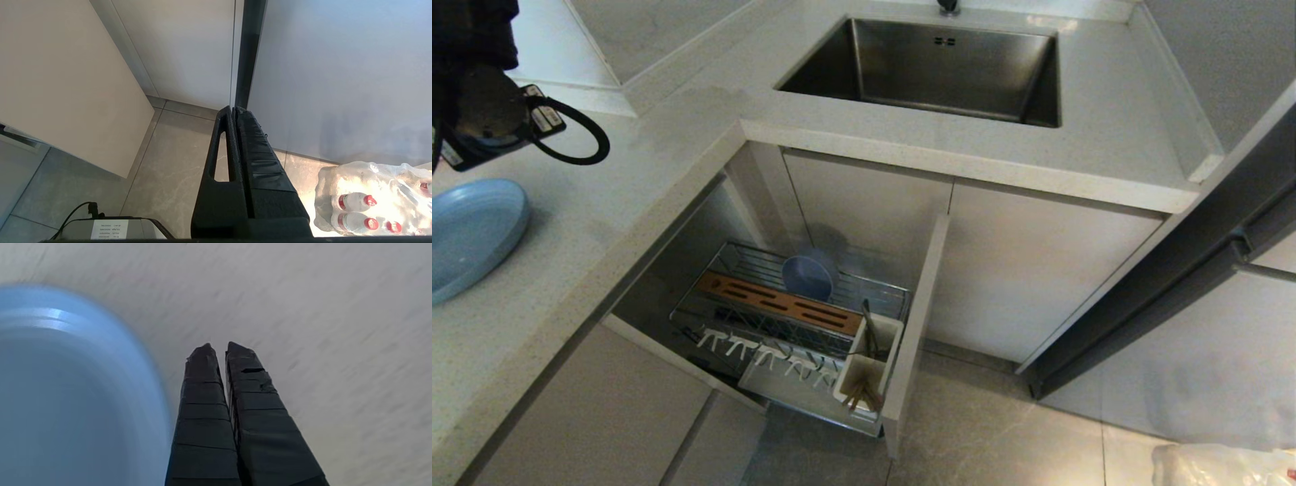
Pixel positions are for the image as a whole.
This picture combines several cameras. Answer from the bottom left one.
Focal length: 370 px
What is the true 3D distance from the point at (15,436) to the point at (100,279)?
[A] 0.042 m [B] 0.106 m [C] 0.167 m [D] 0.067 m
[B]
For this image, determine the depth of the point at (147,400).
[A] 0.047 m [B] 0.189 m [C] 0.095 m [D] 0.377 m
[B]
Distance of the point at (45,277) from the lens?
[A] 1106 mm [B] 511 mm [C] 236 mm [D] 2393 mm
[C]
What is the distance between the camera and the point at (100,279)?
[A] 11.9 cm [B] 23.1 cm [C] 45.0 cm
[B]
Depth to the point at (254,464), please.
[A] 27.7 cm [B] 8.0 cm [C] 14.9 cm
[B]
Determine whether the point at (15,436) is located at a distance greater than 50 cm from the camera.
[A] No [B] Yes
[A]
